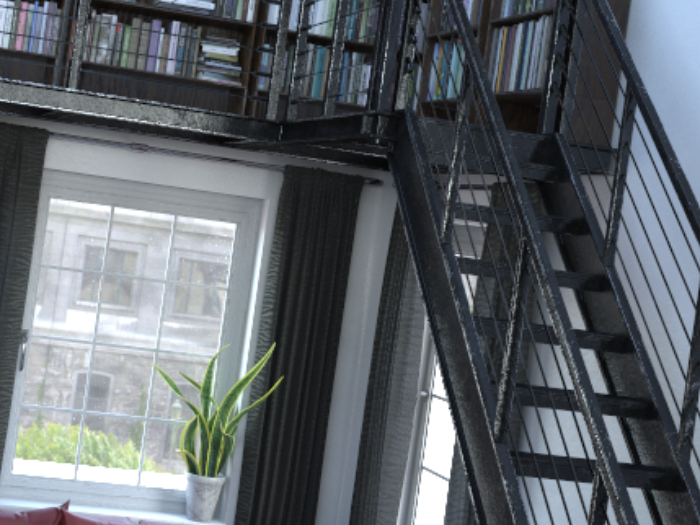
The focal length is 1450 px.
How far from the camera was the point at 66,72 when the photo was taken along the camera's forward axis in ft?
21.1

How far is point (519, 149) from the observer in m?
5.18

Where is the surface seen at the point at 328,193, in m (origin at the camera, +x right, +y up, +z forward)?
(-0.11, 0.34, 7.09)

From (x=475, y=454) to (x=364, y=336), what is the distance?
123 inches

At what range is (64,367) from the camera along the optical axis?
22.8 ft

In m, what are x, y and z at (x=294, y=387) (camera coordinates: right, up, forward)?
(-0.27, -0.61, 7.08)

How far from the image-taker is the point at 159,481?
7.13 m

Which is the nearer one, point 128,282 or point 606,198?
point 606,198

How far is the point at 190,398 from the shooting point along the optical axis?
716 cm

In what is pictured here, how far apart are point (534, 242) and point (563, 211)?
3.65 feet

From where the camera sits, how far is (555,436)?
5.55 meters

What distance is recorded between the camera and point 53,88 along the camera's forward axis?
5.76 m

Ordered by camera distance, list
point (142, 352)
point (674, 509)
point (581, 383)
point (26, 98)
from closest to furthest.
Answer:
1. point (581, 383)
2. point (674, 509)
3. point (26, 98)
4. point (142, 352)

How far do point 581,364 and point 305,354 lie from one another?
11.3 feet

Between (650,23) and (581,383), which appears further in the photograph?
(650,23)

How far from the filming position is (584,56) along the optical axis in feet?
17.6

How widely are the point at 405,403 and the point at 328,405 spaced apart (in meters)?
0.57

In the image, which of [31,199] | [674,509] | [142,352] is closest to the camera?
[674,509]

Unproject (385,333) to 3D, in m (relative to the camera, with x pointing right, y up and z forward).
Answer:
(0.16, -0.33, 6.91)

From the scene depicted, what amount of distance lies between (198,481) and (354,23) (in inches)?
91.4

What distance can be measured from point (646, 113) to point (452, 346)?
963 mm

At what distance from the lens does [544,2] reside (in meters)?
5.51

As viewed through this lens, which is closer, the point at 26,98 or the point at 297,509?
the point at 26,98
